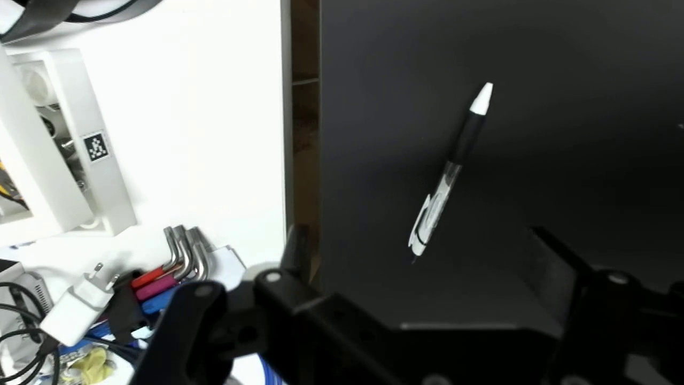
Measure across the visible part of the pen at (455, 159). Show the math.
Real span ≈ 12.9 cm
Endpoints: (412, 251), (492, 84)
Apparent span = √((492 − 412)² + (251 − 84)²) = 185 px
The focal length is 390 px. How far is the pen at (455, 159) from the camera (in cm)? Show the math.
Depth = focal length × real span / apparent span = 390 × 12.9 / 185 = 27.2 cm
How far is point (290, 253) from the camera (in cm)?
13.1
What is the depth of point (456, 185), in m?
0.275
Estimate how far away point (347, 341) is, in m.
0.083
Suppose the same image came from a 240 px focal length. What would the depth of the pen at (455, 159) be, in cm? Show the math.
Depth = focal length × real span / apparent span = 240 × 12.9 / 185 = 16.7 cm
